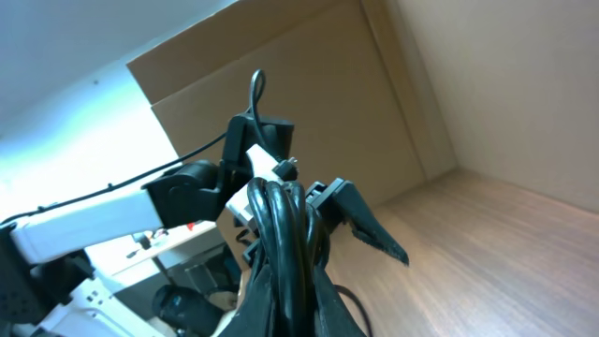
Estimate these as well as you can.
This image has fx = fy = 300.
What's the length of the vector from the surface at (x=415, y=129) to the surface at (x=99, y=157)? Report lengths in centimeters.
235.5 cm
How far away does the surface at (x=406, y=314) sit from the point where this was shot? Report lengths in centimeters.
55.9 cm
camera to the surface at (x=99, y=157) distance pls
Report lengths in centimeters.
233.8 cm
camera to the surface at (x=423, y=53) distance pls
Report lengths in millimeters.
860 mm
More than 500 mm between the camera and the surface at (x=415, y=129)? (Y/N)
Y
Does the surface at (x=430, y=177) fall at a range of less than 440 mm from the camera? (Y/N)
N
